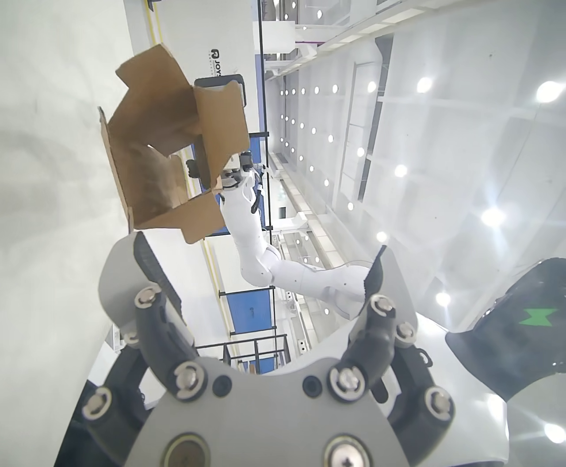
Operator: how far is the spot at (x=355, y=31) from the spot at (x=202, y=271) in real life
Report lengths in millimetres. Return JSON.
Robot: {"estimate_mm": 5281}
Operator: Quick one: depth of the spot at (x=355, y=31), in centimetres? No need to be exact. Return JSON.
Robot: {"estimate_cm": 382}
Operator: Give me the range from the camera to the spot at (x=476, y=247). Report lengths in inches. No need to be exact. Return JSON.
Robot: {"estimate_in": 133}
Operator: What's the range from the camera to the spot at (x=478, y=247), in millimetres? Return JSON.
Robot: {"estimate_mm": 3345}
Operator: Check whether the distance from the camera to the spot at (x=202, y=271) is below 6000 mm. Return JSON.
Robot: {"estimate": true}
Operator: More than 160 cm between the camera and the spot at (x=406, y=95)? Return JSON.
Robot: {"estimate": true}
